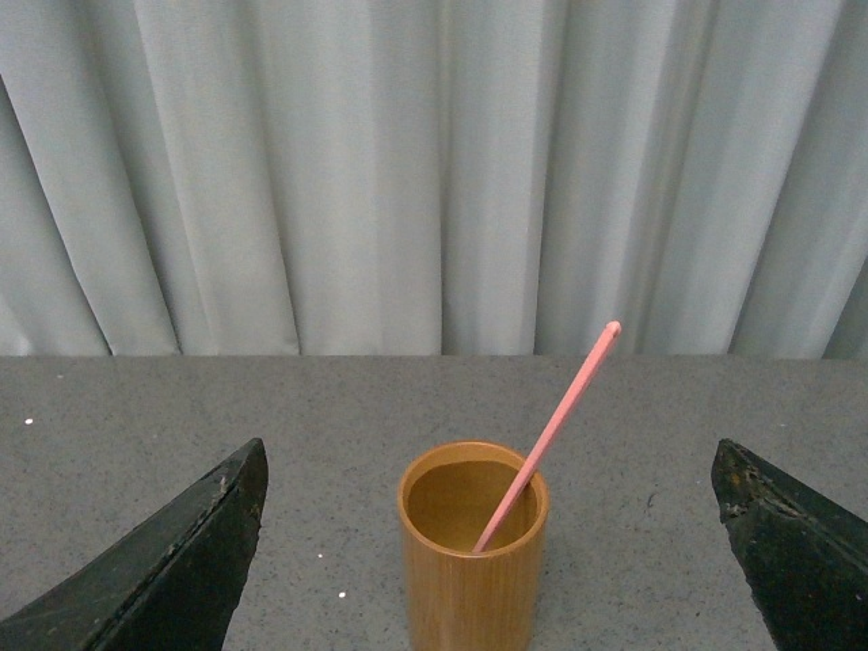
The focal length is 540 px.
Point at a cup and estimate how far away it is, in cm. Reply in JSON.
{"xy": [471, 602], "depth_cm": 27.9}
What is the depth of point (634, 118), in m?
0.533
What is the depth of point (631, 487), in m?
0.460
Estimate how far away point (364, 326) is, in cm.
62.4
